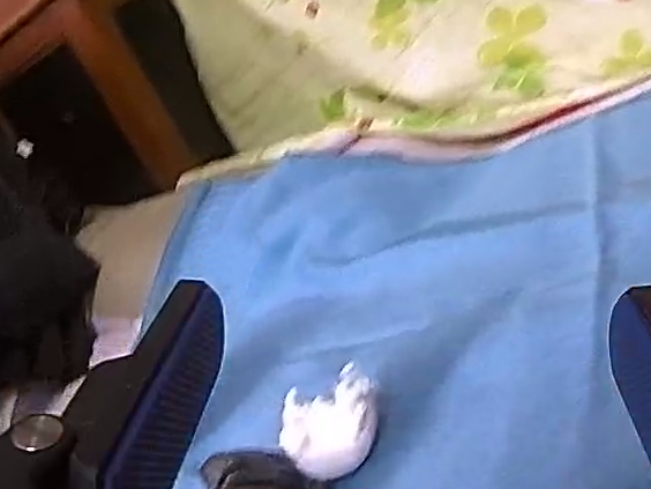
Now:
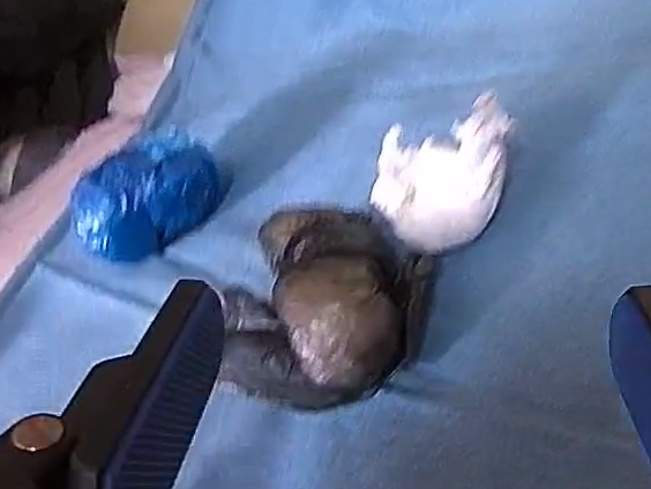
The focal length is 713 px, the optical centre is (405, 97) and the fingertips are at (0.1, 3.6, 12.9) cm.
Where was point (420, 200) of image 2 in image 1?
[313, 443]
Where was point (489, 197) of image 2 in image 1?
[363, 437]
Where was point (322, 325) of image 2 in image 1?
out of view
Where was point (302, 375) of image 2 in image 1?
out of view
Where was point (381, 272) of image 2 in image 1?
out of view
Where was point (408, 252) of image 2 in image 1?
[307, 481]
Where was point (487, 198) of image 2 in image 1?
[360, 439]
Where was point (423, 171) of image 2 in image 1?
[315, 421]
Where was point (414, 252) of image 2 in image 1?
[311, 480]
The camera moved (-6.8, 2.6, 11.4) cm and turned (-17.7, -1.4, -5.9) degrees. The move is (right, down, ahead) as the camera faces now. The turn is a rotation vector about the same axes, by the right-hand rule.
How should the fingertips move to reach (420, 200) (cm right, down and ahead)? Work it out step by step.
Same point in image 1: (313, 443)
Lens distortion: too large to triangulate
Depth by eye ≈ 32.4 cm
Right of the camera = (x - centre x) * depth / focal length = (420 - 405) * 32.4 / 713 = 0.7 cm
Down from the camera = (y - centre y) * depth / focal length = (200 - 97) * 32.4 / 713 = 4.7 cm
Offset = (right, down, depth) - fingertips = (0.7, 4.7, 32.4) - (0.1, 3.6, 12.9) = (0.6, 1.1, 19.5) cm
Is that point where the fingertips would close? no
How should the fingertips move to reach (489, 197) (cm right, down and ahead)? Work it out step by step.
Same point in image 1: (363, 437)
Lens distortion: too large to triangulate
Depth by eye ≈ 31.9 cm
Right of the camera = (x - centre x) * depth / focal length = (489 - 405) * 31.9 / 713 = 3.8 cm
Down from the camera = (y - centre y) * depth / focal length = (197 - 97) * 31.9 / 713 = 4.5 cm
Offset = (right, down, depth) - fingertips = (3.8, 4.5, 31.9) - (0.1, 3.6, 12.9) = (3.7, 0.9, 19.0) cm
Is that point where the fingertips would close? no
